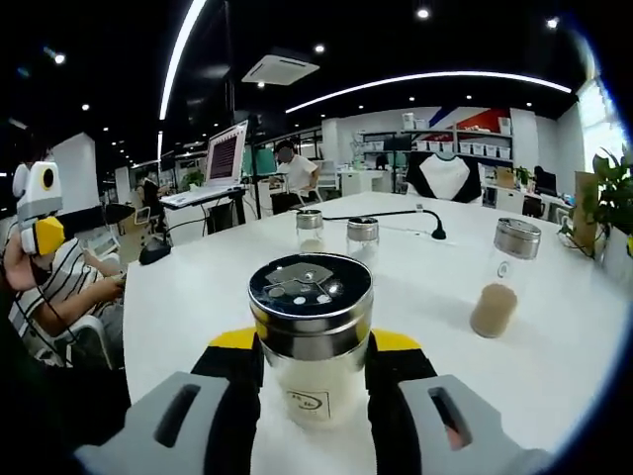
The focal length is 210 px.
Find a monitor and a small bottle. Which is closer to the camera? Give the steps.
Monitor: pixel (225, 153), depth ≈ 73.0 cm
Small bottle: pixel (309, 218), depth ≈ 33.4 cm
Depths: 33.4 < 73.0
Closer: small bottle
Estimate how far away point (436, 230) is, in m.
0.42
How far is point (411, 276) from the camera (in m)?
0.29
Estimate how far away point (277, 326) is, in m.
0.07
